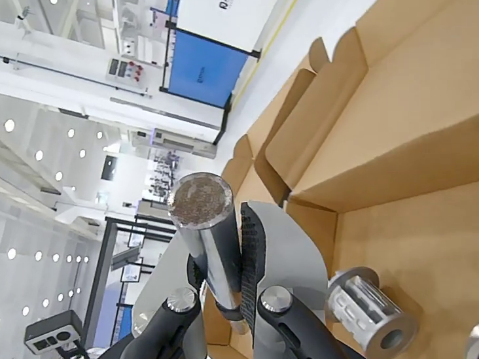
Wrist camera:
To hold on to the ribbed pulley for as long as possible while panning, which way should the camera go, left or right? right
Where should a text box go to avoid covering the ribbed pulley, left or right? left
